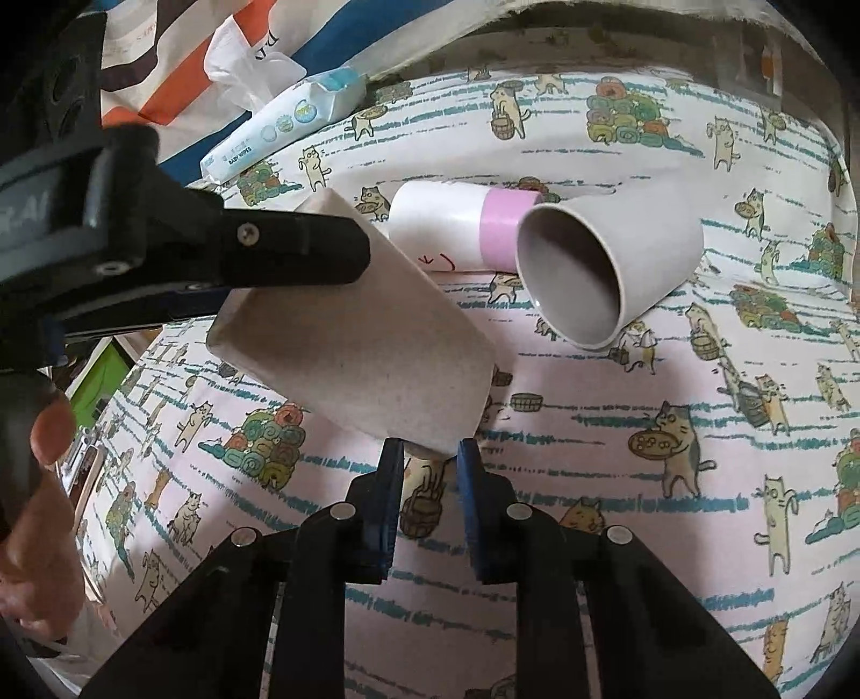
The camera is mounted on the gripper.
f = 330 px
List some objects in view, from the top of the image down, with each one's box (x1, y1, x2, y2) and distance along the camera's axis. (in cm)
1. baby wipes pack: [200, 68, 366, 184]; 23.2 cm
2. white cup: [517, 176, 704, 350]; 20.4 cm
3. white cup: [387, 181, 542, 273]; 22.3 cm

